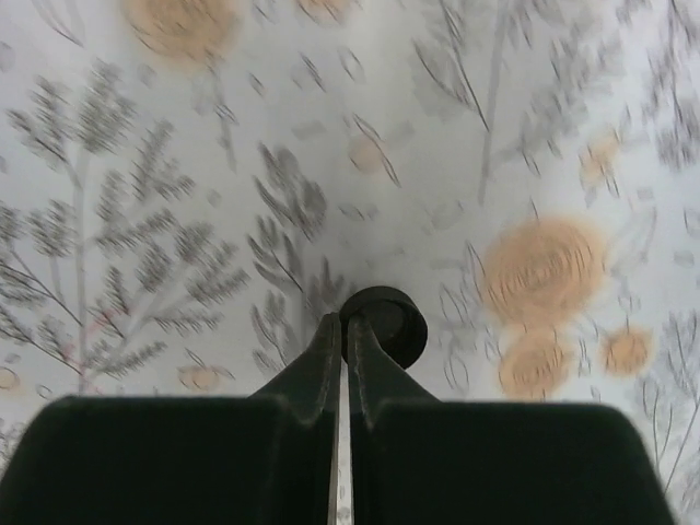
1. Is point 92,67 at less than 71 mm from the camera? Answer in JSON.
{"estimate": false}
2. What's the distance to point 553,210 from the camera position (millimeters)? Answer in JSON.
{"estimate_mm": 144}
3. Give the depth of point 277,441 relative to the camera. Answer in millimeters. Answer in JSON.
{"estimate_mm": 35}
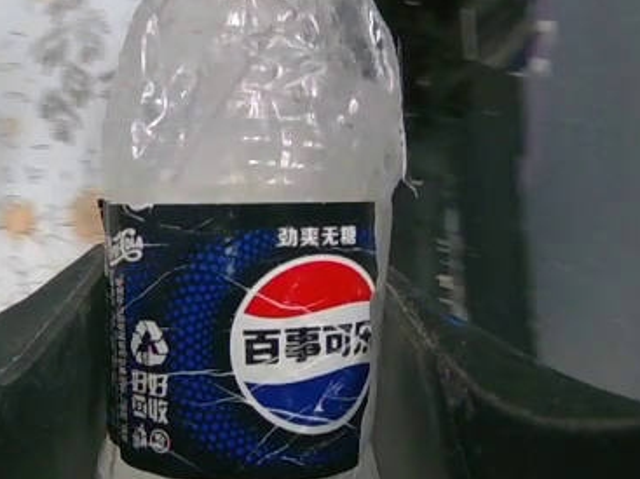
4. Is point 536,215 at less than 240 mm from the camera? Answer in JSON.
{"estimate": false}
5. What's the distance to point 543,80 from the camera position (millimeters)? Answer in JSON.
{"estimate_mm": 492}
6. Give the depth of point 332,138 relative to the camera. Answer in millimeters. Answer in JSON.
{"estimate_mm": 101}
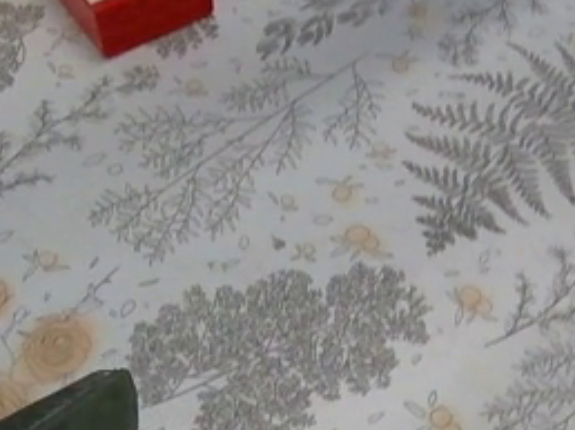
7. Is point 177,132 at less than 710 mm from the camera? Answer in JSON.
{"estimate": true}
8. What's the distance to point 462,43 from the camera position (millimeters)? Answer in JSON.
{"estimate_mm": 476}
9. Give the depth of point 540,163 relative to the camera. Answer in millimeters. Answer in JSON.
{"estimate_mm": 434}
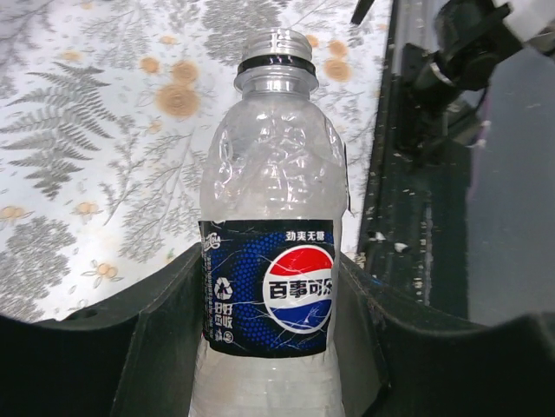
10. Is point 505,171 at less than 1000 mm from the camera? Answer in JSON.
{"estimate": true}
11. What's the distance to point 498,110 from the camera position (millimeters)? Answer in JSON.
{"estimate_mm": 516}
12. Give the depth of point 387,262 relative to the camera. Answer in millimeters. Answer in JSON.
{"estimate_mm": 374}
